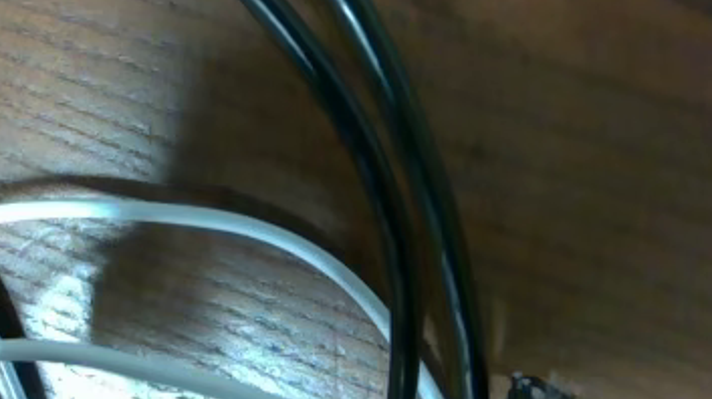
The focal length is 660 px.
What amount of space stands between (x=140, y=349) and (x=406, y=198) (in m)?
0.053

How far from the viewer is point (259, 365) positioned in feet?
0.364

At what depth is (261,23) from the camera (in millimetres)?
100

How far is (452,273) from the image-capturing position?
10.6 cm

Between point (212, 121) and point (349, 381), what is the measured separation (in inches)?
1.94

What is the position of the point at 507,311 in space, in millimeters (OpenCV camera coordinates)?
(24, 18, 110)

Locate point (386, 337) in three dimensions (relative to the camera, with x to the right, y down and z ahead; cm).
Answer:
(0.5, 2.3, 10.9)

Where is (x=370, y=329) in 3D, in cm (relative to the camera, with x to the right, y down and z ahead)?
(0.2, 2.2, 11.0)

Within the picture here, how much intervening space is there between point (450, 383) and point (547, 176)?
0.037m

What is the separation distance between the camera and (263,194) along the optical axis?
10.6 centimetres

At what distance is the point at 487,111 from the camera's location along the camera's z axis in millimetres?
104

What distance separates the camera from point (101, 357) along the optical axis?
0.108 metres

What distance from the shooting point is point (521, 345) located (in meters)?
0.111

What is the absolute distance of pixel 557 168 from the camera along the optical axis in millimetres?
106

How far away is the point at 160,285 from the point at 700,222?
0.279 feet

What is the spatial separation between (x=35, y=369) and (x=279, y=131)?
0.062 meters

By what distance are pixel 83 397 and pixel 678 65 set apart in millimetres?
110

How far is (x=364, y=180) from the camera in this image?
0.104 metres
